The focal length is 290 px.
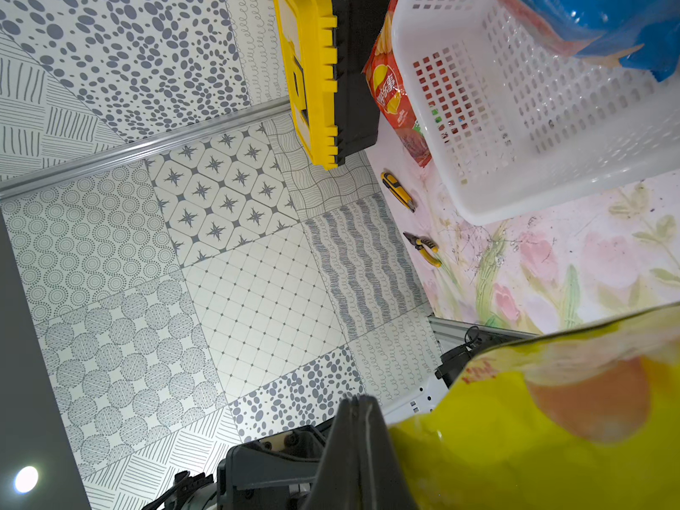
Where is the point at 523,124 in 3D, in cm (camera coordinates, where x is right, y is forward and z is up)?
(23.0, 34.1, 15.2)

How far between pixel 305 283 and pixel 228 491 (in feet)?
2.09

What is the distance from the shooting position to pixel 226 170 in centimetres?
84.3

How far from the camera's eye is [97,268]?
30.18 inches

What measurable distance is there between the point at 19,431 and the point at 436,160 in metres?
0.97

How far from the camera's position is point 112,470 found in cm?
71.6

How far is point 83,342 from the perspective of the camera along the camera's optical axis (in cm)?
74.1

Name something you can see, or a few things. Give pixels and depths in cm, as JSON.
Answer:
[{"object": "red-orange bag", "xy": [392, 96], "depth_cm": 45.2}]

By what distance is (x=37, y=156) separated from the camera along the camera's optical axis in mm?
709

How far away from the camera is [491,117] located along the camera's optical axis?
0.35 meters

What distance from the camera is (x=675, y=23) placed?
0.19 metres

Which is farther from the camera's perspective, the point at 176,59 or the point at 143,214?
the point at 143,214

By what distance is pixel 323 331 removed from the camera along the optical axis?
824 millimetres

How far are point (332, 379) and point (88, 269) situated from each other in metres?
0.69

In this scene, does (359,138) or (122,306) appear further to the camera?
(122,306)

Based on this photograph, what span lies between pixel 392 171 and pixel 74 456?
3.244ft

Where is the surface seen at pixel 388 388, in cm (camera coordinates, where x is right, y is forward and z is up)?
(14.5, 83.4, -36.2)

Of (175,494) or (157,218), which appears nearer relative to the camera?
(175,494)
